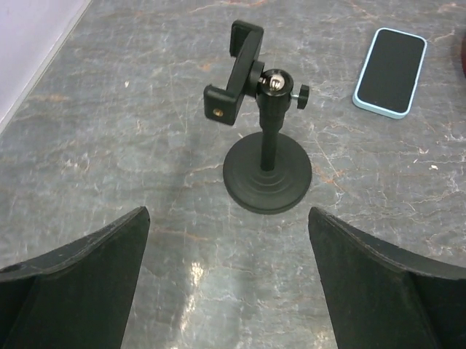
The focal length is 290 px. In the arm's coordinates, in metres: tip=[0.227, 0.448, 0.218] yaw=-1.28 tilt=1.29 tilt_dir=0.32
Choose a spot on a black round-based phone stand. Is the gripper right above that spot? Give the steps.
Black round-based phone stand: at (261, 192)
Going straight down, the gripper lands at: (245, 264)
Gap right in the picture ≈ 0.021 m
Gap up in the picture ≈ 0.081 m
Picture right, in the arm's axes = (cos(yaw), sin(yaw)) = (cos(-1.28), sin(-1.28)) = (0.287, -0.958)
Picture up, in the arm's axes = (-sin(yaw), cos(yaw)) = (0.958, 0.287)
Move = gap right × picture right + gap up × picture up = 0.021 × (0.287, -0.958) + 0.081 × (0.958, 0.287) = (0.084, 0.003) m
New position = tip + move = (0.227, 0.448) + (0.084, 0.003) = (0.311, 0.451) m
Length of the move = √(0.084² + 0.003²) = 0.084 m
Lined up (within 0.02 m)? 0.084 ≥ 0.02, so no
